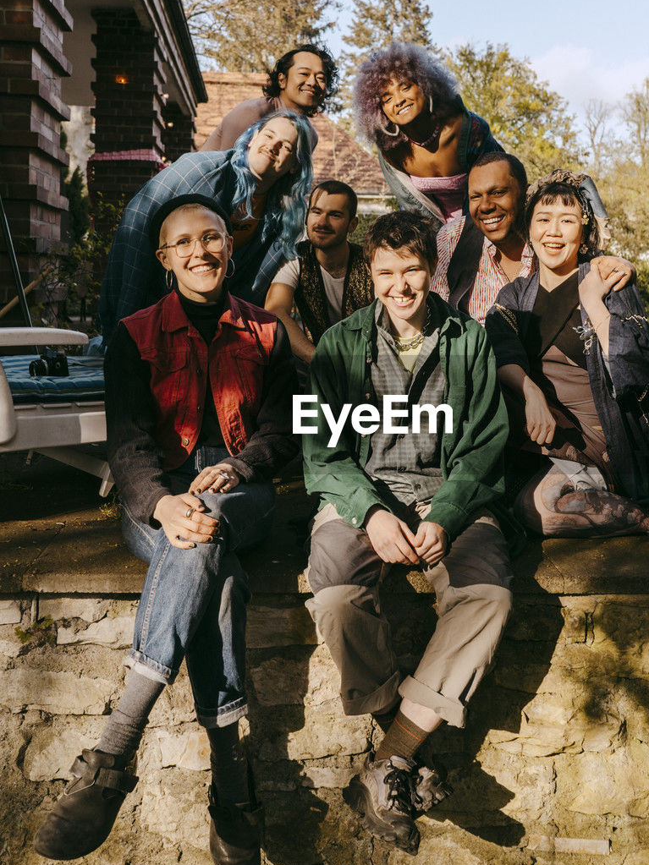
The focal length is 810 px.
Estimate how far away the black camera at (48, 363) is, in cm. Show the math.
Opposite edges: (29, 363), (68, 363)
True size ~ 14.4 cm
Apparent size = 68 - 29 = 39 px
Distance = focal length * true size / apparent size = 810 * 14.4 / 39 = 299.1 cm
